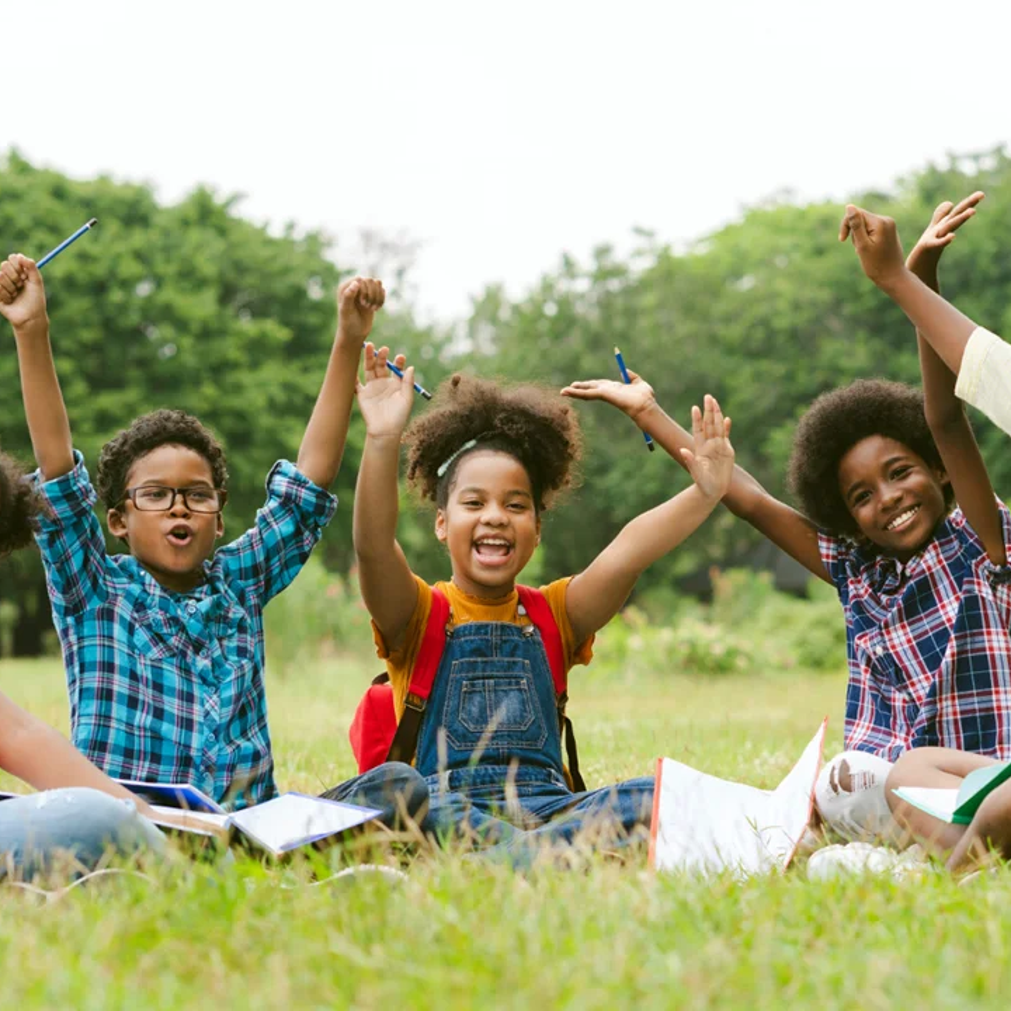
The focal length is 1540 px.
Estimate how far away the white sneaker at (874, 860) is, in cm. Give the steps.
Edge pixels: (806, 863), (926, 857)
Real size across the line of sight: about 29.4 cm
Apparent size = sqrt((926 - 806)^2 + (863 - 857)^2) = 120 px
Distance = focal length * real size / apparent size = 1540 * 29.4 / 120 = 377.3 cm
